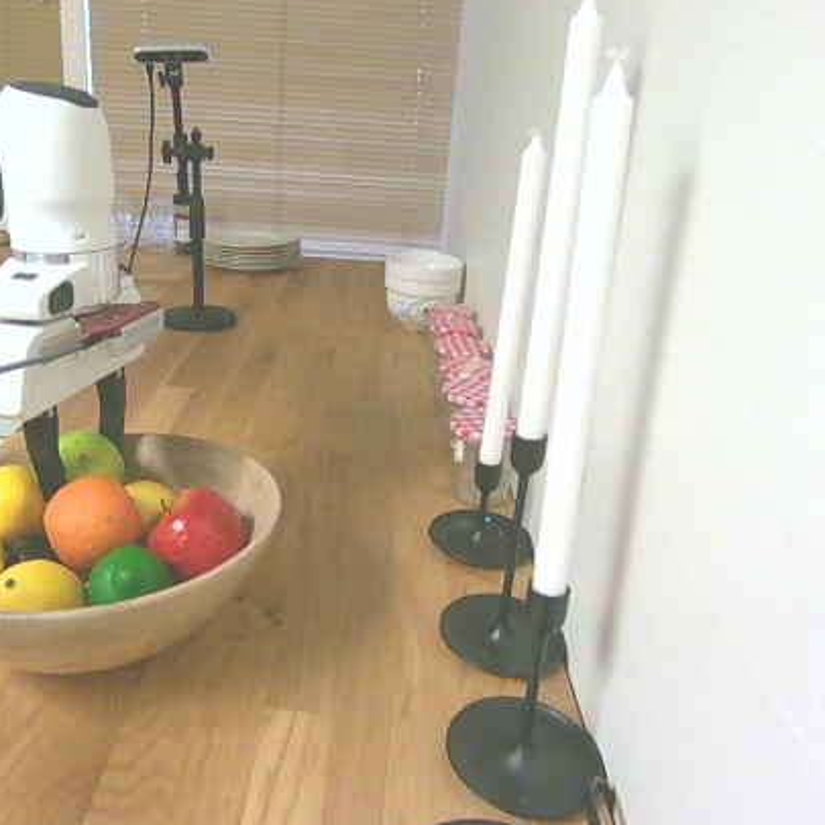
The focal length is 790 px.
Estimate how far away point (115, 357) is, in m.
0.732
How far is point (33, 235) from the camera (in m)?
0.632
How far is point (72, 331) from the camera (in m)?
0.670
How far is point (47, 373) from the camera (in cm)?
64.0
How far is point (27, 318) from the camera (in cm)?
60.2
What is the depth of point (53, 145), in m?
0.610
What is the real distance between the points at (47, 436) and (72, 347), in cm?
7.7
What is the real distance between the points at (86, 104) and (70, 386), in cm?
23.0
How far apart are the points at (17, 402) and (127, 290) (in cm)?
17.3
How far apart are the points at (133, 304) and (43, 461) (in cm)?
17.0
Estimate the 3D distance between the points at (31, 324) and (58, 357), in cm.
5.1
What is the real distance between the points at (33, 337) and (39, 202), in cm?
10.7
